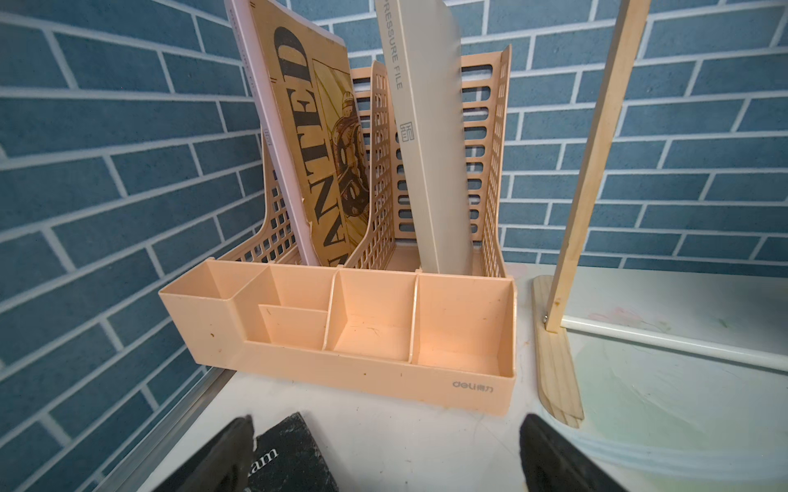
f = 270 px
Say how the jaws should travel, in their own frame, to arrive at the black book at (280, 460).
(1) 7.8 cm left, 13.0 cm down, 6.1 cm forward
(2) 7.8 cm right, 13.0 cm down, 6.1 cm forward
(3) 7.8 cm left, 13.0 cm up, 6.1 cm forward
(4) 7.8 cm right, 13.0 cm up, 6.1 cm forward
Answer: (1)
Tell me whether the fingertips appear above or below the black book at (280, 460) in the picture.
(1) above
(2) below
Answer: (1)
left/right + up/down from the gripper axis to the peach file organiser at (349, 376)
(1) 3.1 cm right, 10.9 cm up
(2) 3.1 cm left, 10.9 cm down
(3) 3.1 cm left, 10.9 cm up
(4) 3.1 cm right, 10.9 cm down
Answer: (2)
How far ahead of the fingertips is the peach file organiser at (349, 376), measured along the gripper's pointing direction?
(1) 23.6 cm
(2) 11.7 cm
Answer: (2)
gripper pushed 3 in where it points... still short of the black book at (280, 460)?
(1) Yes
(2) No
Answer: (2)
